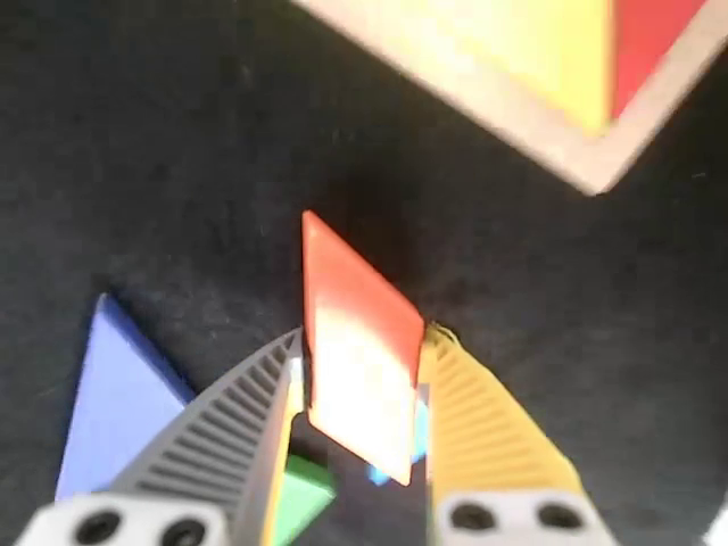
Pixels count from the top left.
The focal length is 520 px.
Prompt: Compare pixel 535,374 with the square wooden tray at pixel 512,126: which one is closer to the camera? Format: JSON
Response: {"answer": "square wooden tray at pixel 512,126"}

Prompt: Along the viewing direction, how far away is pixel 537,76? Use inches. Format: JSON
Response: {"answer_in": 4.2}

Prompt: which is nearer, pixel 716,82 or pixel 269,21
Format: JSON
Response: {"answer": "pixel 269,21"}

